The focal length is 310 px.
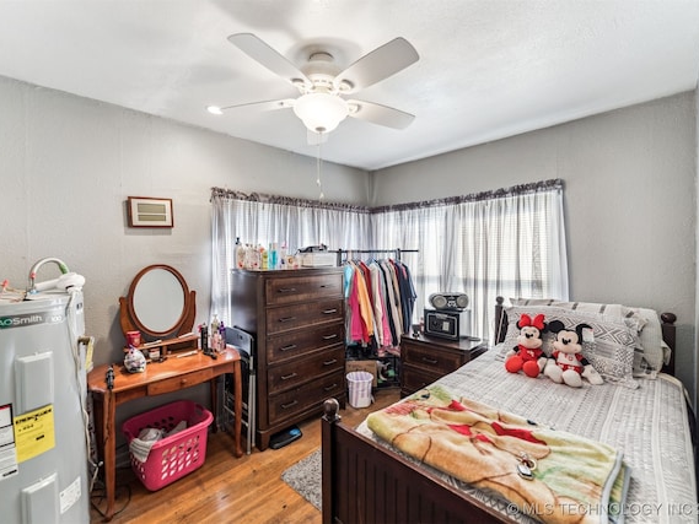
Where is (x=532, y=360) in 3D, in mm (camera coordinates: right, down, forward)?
(1182, 636, 2042)

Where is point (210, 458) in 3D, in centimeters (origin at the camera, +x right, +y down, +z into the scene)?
(-102, 143, 222)

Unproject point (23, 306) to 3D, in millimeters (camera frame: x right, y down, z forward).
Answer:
(-1442, 195, 1316)

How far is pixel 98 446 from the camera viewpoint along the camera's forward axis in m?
1.97

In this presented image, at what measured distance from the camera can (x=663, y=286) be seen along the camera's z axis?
2199mm

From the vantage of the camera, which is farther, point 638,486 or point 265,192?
point 265,192

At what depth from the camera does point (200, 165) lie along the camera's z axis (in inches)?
100

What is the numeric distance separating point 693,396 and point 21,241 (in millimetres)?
4359

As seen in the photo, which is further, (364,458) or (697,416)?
(697,416)

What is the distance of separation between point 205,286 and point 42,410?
133 centimetres

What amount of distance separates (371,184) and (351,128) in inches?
59.3

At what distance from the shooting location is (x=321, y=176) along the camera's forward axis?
350cm

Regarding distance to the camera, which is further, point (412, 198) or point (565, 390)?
point (412, 198)

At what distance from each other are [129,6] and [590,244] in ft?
10.5

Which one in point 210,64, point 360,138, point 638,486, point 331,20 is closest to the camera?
point 638,486

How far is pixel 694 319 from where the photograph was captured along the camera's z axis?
208 cm

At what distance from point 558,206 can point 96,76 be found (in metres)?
3.37

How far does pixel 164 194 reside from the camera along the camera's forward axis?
2.36 metres

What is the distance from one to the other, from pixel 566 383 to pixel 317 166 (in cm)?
291

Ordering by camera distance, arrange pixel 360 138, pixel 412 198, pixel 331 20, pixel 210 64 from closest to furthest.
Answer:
1. pixel 331 20
2. pixel 210 64
3. pixel 360 138
4. pixel 412 198

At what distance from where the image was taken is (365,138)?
2842 millimetres

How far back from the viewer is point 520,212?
2.79 metres

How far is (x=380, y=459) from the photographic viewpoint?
3.74ft
